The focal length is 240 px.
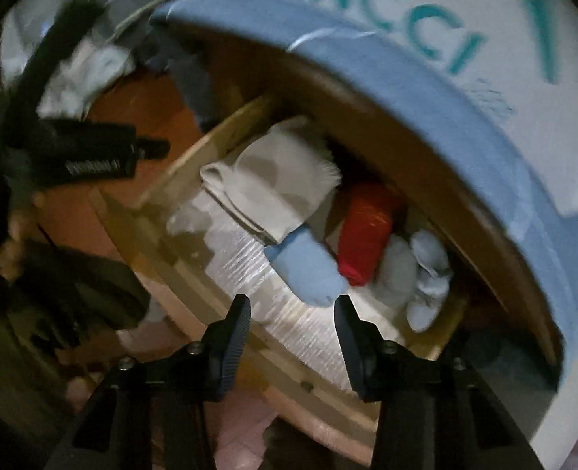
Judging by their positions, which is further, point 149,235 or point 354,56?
point 149,235

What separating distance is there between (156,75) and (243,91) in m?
0.798

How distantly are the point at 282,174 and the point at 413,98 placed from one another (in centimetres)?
18.3

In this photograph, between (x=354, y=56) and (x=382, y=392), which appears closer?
(x=382, y=392)

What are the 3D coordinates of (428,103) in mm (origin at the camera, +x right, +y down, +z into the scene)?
(68, -65, 93)

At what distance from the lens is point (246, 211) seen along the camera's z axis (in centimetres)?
25.2

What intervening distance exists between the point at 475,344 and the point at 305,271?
25.8 cm

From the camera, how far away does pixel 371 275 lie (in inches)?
10.31

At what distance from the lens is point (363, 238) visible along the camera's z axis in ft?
0.866

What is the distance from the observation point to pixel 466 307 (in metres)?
0.241

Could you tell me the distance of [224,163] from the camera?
11.13 inches

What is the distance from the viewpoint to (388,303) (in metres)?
0.263

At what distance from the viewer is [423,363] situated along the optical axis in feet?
0.225

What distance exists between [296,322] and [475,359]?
0.813ft

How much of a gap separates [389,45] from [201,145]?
8.11 inches

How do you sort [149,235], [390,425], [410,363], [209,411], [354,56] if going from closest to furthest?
[390,425], [410,363], [354,56], [149,235], [209,411]

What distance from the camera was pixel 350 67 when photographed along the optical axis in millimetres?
92

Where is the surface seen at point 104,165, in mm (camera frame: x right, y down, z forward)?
(-96, -36, 97)

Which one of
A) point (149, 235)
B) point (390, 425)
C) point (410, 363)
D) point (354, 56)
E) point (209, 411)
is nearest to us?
point (390, 425)

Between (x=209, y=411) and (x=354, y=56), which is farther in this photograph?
(x=209, y=411)

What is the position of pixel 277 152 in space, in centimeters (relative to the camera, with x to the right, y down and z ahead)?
(-1.3, -9.3, 26.7)

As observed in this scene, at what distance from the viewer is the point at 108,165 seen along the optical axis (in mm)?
99

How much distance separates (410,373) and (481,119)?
0.141m
